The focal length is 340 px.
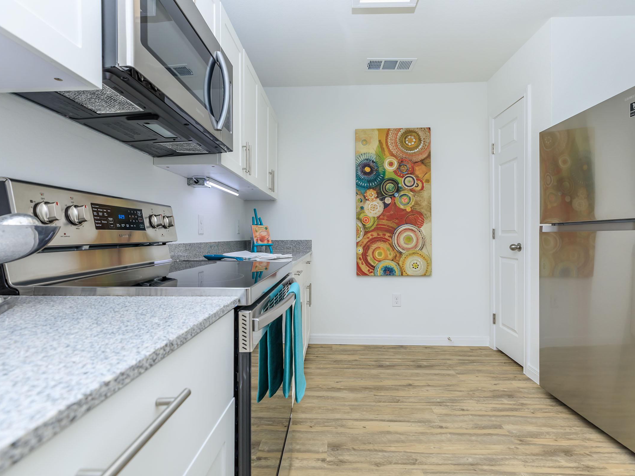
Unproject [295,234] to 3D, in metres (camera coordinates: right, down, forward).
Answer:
(-0.21, -0.03, 3.23)

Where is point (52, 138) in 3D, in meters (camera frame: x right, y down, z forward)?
(-0.82, -0.31, 1.07)

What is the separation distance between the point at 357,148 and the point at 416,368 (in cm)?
193

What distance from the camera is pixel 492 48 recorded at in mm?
2557

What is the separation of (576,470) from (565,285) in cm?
88

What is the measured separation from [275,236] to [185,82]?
7.16 feet

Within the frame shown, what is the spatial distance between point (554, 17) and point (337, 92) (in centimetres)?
167

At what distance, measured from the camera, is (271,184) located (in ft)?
9.30

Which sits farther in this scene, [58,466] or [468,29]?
[468,29]

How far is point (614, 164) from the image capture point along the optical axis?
60.5 inches

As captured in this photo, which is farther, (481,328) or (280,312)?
(481,328)

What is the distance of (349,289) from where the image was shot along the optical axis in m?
3.18

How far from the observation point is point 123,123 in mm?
1180

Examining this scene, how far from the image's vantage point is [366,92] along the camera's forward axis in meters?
3.17

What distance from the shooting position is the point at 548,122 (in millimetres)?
2193

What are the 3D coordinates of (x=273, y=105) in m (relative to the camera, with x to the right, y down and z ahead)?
(-0.42, -1.26, 3.24)

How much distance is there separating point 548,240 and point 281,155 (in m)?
2.24

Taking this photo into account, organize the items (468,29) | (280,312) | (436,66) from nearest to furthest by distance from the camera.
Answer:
1. (280,312)
2. (468,29)
3. (436,66)

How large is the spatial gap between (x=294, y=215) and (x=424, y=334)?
1.63 m

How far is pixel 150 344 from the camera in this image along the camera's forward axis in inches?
19.1

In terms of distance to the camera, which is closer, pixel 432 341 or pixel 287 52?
pixel 287 52

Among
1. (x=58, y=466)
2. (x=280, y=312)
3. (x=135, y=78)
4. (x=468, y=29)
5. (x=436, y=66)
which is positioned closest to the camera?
(x=58, y=466)

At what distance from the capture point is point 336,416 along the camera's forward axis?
186cm
